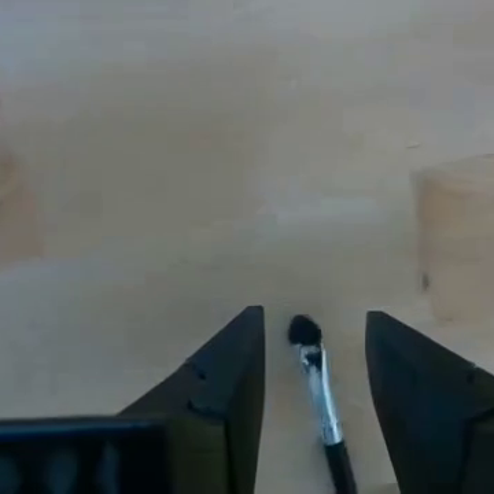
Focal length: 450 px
planar end effector move to the brush (cm; positive means right and down): -0.3, 1.0
forward end effector travel left to the brush (cm): 1.3
